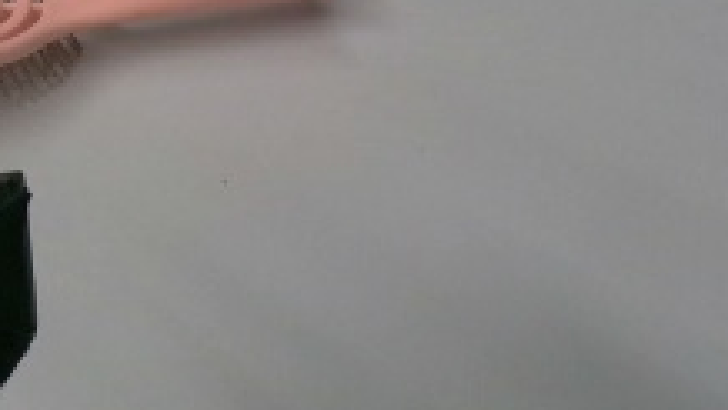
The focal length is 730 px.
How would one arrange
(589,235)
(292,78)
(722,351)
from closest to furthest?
(722,351) < (589,235) < (292,78)

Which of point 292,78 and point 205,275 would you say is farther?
point 292,78

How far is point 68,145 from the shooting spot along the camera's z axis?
0.814 ft

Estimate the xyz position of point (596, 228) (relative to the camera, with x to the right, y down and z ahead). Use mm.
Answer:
(68, 6, 220)

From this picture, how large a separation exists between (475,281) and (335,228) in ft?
0.146

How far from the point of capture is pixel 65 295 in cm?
21.1

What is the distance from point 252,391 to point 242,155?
8.4 cm

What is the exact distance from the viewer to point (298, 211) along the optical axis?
227 mm

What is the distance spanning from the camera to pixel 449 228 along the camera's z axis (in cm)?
22.1

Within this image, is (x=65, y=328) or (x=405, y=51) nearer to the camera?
(x=65, y=328)

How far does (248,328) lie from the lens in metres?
0.203

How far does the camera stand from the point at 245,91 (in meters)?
0.261

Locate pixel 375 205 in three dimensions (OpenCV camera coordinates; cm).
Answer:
(0.3, 0.0, 22.7)

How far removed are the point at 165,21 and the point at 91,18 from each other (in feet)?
0.122

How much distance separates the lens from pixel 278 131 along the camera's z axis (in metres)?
0.248

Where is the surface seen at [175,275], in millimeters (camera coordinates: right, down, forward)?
(-56, 21, 214)

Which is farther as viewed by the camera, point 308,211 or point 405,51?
point 405,51

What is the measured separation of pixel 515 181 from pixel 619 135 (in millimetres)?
40

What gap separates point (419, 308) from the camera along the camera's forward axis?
0.205 metres

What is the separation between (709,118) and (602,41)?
48 millimetres

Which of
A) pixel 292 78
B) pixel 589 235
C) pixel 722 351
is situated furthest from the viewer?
pixel 292 78

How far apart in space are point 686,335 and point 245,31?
18.6 centimetres

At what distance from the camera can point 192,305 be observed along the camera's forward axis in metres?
0.208
